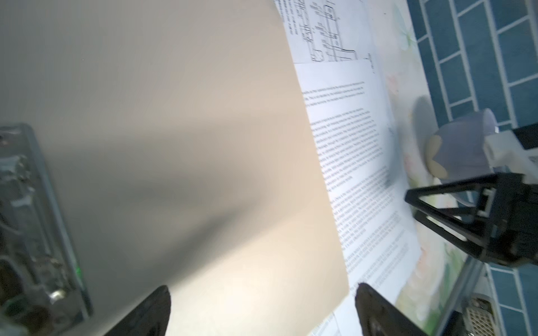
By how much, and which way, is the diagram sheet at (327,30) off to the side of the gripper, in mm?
Right by 85mm
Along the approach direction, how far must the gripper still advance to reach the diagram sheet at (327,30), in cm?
22.1cm
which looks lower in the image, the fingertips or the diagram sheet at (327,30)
The fingertips
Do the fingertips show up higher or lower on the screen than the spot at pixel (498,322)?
Higher
